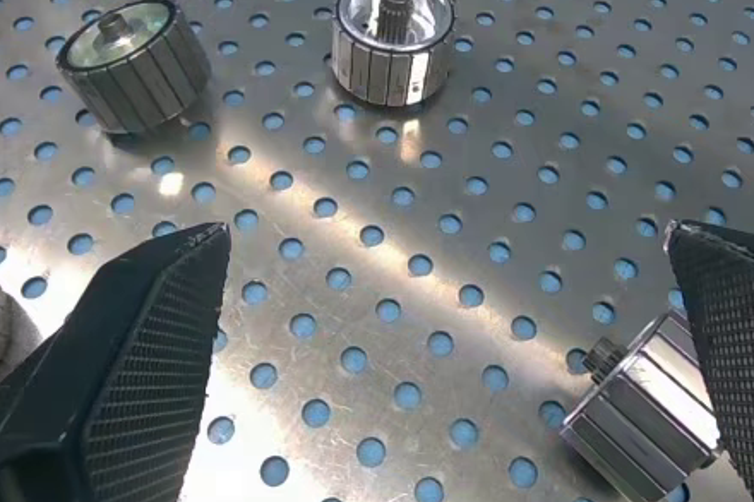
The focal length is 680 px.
Query: Does a 0.9 inches opening suffice to grasp the metal roller at column 134, row 64 across its width? Return a boolean.
Result: False
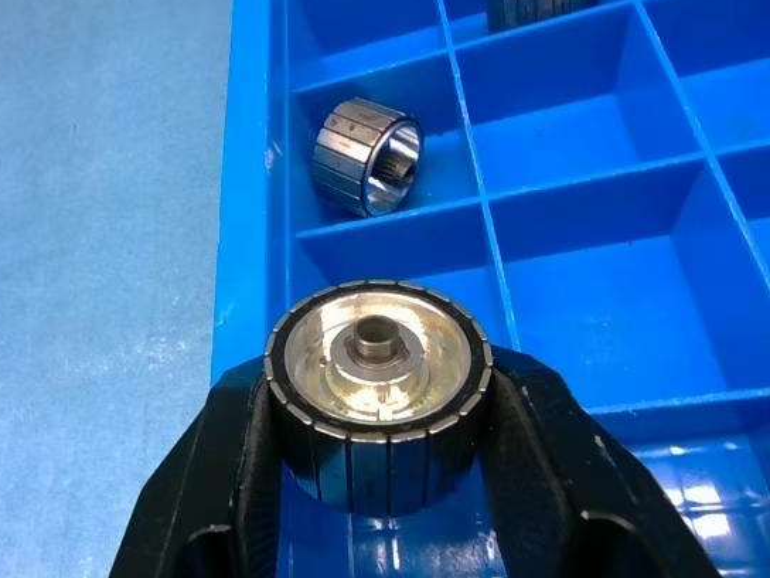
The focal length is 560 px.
Query: Does a 2 inches opening suffice to grasp the shiny metal roller at column 367, row 152 across its width? Return a boolean.
Result: True
